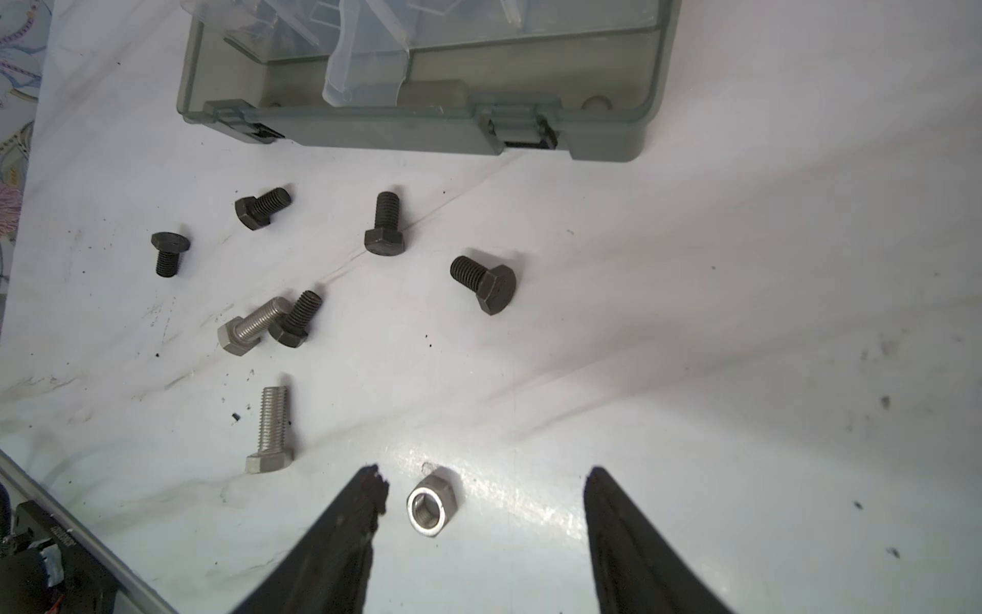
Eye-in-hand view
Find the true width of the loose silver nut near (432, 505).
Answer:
2.4 cm
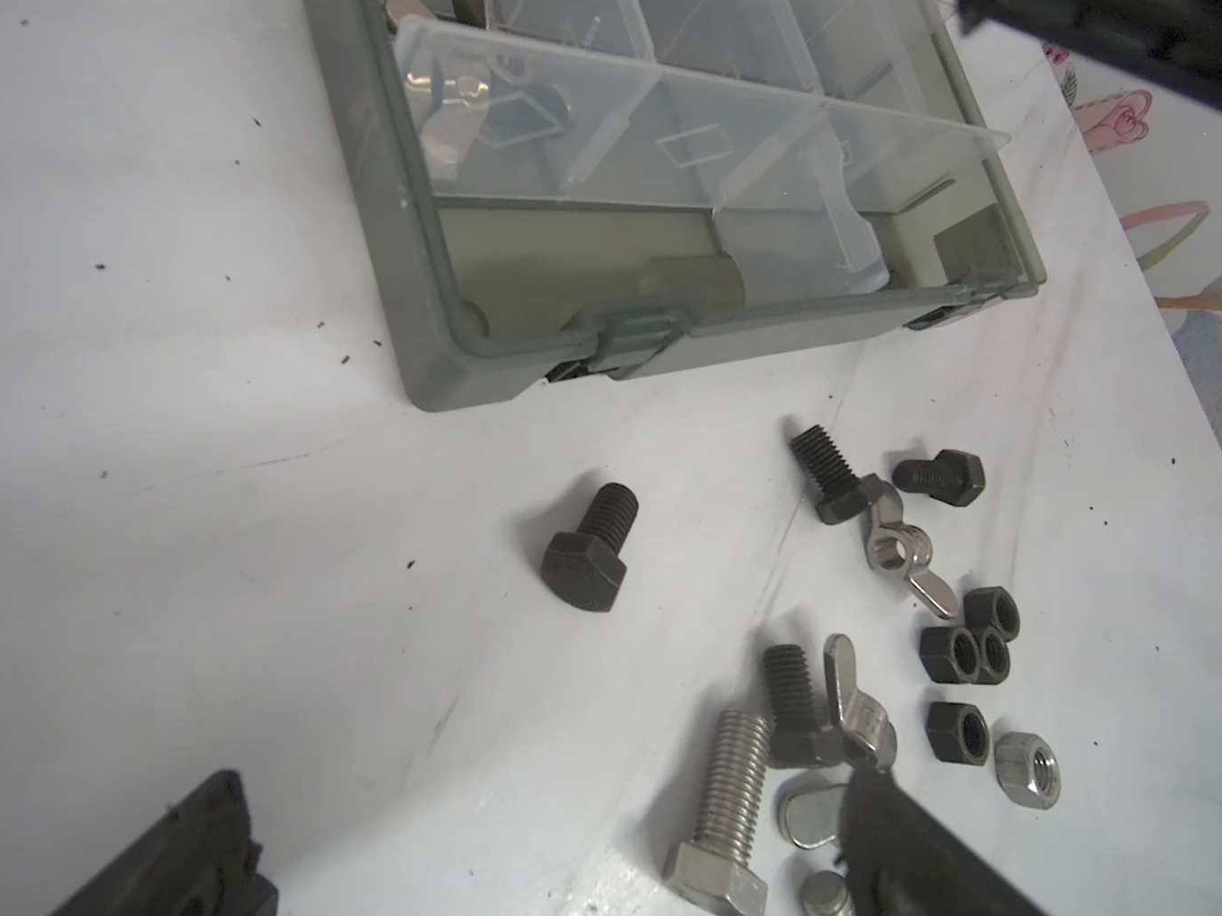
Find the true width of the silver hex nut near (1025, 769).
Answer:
2.7 cm
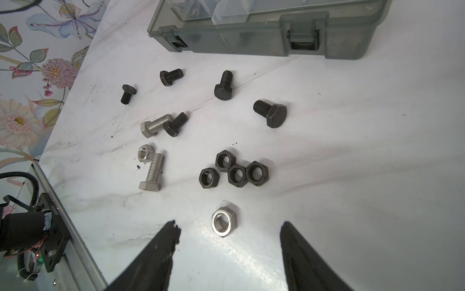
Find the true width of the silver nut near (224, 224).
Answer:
2.8 cm
